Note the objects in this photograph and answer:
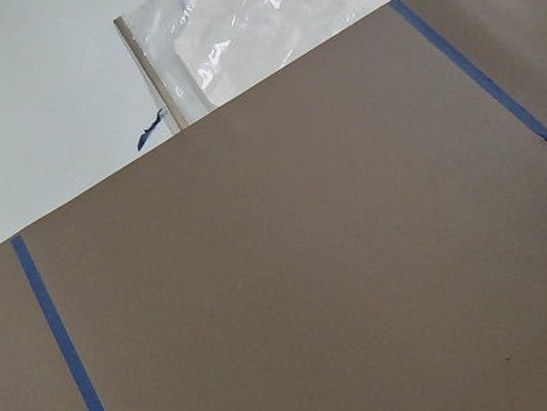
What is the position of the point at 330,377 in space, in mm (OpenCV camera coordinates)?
(40, 122, 442)

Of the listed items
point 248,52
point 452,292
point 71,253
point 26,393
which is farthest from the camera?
point 248,52

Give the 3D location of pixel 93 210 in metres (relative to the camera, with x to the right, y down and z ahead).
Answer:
(-0.155, 0.005, 0.555)

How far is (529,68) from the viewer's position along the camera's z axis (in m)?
0.534

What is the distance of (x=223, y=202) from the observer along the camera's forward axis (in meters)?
0.532

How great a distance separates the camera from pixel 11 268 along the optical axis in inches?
21.43

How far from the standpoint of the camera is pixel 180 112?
0.721 m

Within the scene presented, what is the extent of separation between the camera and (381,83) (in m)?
0.558

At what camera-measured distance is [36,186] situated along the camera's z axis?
0.715 metres

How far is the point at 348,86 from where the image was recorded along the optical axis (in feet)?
1.852

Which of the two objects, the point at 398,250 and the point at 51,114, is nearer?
the point at 398,250

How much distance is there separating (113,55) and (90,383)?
44.5cm

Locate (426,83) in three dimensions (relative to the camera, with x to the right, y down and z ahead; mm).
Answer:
(132, -105, 548)

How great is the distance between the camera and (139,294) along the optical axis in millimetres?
506

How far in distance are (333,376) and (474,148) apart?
21.5cm

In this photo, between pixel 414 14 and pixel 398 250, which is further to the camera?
pixel 414 14

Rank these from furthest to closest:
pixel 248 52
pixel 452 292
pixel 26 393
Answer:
1. pixel 248 52
2. pixel 26 393
3. pixel 452 292

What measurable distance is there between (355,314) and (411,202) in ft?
0.334

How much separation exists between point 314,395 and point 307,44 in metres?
0.434

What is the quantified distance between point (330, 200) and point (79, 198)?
8.72 inches

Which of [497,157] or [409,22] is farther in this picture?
[409,22]

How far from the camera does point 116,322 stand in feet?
1.635

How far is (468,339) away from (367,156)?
17.2 centimetres
